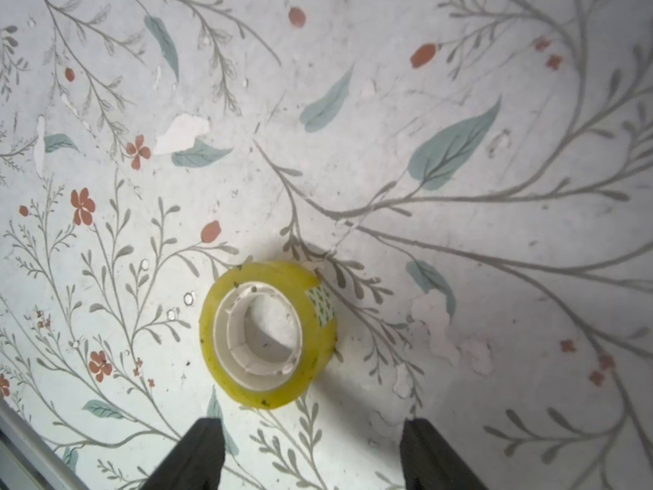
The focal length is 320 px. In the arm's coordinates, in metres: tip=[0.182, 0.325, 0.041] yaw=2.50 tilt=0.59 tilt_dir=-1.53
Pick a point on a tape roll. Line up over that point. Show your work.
Tape roll: pixel (265, 376)
Where the gripper would land: (341, 399)
Offset right in the image ≈ -0.024 m
Offset up in the image ≈ 0.009 m
Image right, in the arm's axes = (cos(yaw), sin(yaw)) = (cos(2.50), sin(2.50)) = (-0.801, 0.598)
Image up, in the arm's axes = (-sin(yaw), cos(yaw)) = (-0.598, -0.801)
Move = offset right × image right + offset up × image up = -0.024 × (-0.801, 0.598) + 0.009 × (-0.598, -0.801) = (0.014, -0.022) m
New position = tip + move = (0.182, 0.325) + (0.014, -0.022) = (0.196, 0.303) m
Distance to move = √(0.014² + (-0.022)²) = 0.026 m
Lined up already (within 0.02 m)? 0.026 ≥ 0.02, so no
